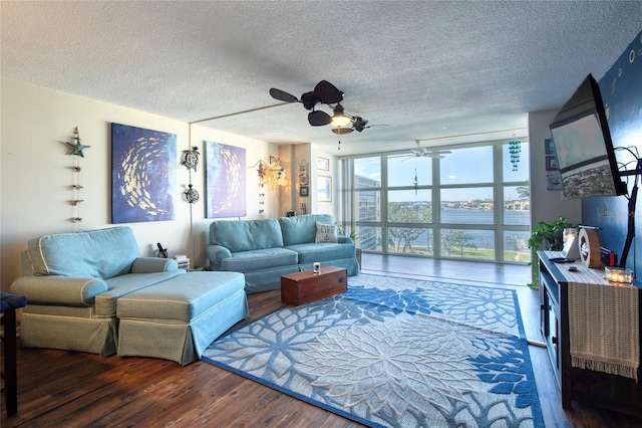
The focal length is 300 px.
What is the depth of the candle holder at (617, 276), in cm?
172.5
